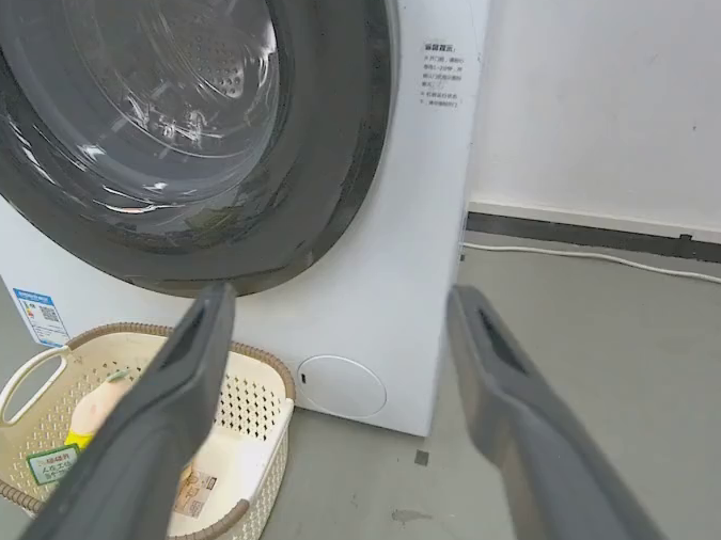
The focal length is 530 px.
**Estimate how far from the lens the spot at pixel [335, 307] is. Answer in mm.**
570 mm, roughly.

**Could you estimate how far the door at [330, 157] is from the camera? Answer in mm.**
Its depth is about 422 mm.

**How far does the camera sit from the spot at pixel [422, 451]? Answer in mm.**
684 mm or so.

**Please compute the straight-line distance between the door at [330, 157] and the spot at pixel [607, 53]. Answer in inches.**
It comes to 25.3 in.

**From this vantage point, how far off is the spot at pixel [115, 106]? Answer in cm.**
The spot at pixel [115, 106] sits about 56.1 cm away.

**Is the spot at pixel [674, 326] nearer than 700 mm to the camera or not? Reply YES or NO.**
NO

